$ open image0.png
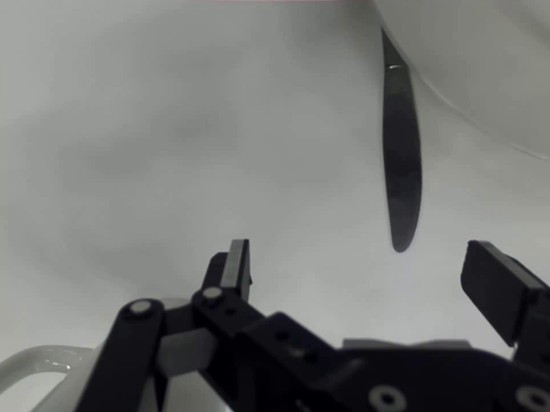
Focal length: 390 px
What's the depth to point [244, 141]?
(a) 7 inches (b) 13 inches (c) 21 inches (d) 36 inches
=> a
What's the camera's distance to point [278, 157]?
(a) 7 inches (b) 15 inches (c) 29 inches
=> a
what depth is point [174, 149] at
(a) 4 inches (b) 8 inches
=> b
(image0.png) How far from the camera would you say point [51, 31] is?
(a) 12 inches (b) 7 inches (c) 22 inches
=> b
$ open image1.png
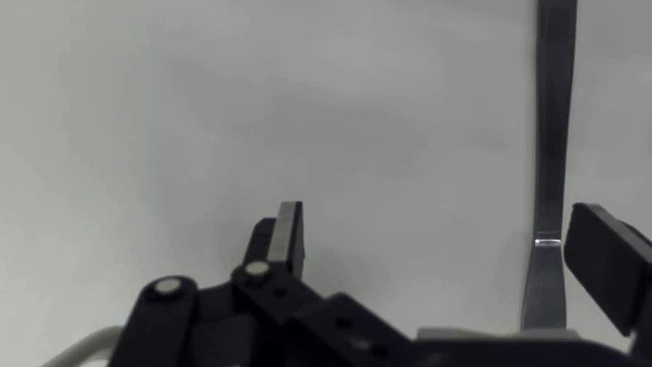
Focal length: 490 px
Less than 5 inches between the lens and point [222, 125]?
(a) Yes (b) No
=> b
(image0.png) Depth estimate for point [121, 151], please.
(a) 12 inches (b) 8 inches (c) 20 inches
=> b
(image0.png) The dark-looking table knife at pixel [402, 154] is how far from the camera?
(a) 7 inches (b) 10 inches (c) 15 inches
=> a
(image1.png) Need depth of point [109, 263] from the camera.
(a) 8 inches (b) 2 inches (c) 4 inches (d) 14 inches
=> a
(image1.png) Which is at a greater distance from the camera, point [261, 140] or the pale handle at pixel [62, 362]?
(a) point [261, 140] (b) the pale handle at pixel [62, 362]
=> a
